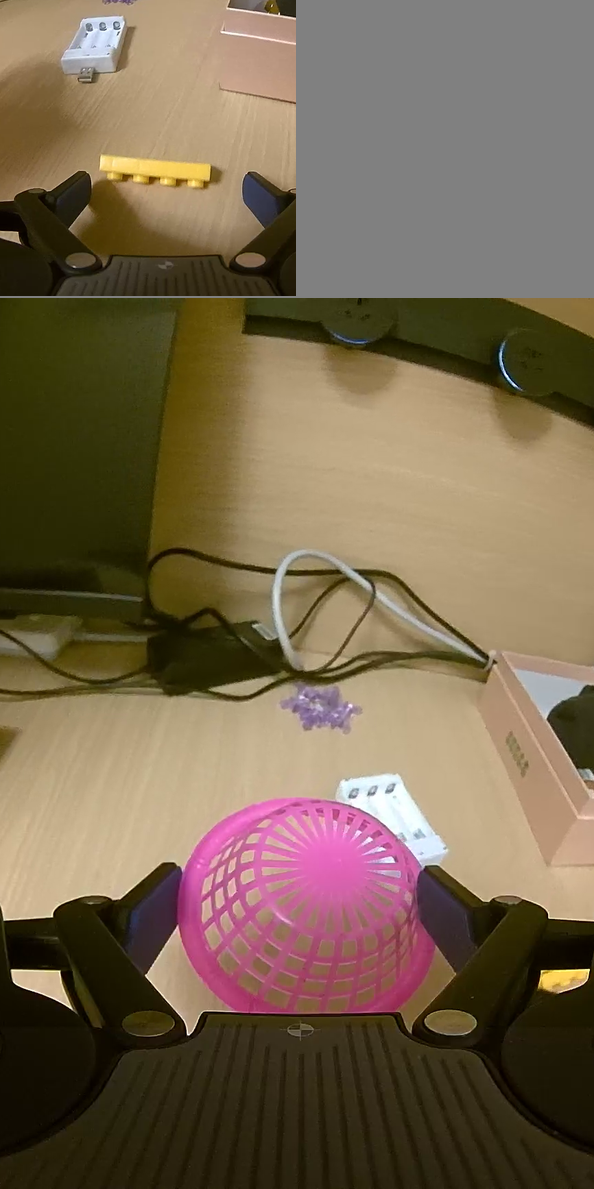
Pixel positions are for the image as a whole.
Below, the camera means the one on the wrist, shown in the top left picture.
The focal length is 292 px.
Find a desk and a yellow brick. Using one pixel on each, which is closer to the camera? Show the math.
Desk: pixel (7, 125), depth ≈ 20.3 cm
Yellow brick: pixel (155, 171), depth ≈ 16.0 cm
Depths: 16.0 < 20.3
Closer: yellow brick
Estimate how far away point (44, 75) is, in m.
0.245
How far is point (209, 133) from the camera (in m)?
0.185
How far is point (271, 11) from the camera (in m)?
0.297
